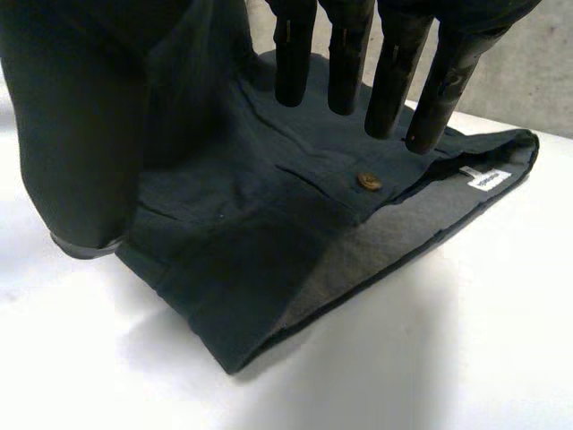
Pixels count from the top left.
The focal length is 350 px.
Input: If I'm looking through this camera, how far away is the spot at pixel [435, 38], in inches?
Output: 26.2 in
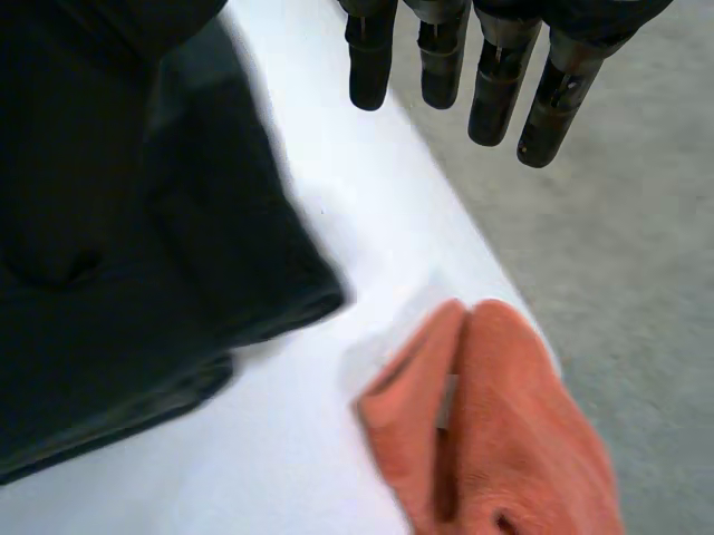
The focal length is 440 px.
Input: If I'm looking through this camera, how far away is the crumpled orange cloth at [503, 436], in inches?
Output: 9.0 in
